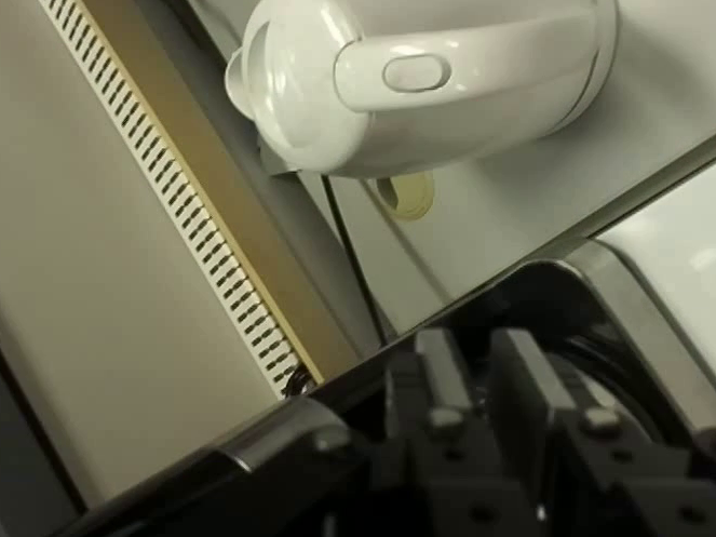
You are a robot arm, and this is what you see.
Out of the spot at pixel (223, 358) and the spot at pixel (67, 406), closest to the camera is the spot at pixel (67, 406).
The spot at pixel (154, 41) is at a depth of 81.1 cm.
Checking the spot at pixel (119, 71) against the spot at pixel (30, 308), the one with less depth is the spot at pixel (30, 308).
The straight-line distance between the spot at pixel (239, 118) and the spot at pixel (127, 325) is 26.5 cm.
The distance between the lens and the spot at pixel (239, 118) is 84.4 cm.
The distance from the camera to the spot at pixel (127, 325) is 70.6 cm.
